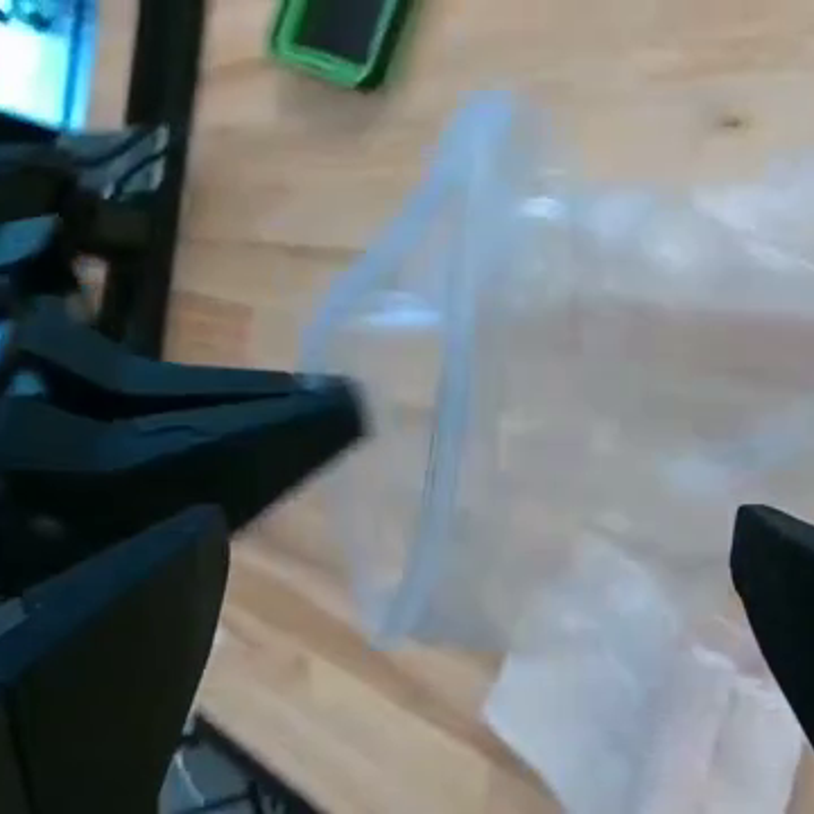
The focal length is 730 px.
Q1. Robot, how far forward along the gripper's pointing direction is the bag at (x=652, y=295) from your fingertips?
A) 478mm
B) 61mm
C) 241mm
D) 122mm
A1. C)

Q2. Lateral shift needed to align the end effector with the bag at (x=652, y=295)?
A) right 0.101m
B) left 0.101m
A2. A)

